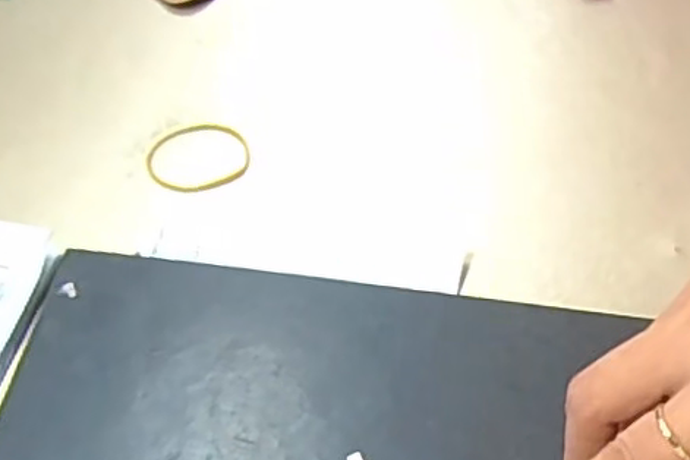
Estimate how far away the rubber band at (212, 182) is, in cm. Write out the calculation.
Opposite edges: (147, 172), (249, 146)
Physical size ≈ 5.1 cm
Size in the image = sqrt((249 - 147)^2 + (172 - 146)^2) = 105 px
Focal length ≈ 850 px
Depth = focal length * physical size / size in the image = 850 * 5.1 / 105 = 41.3 cm
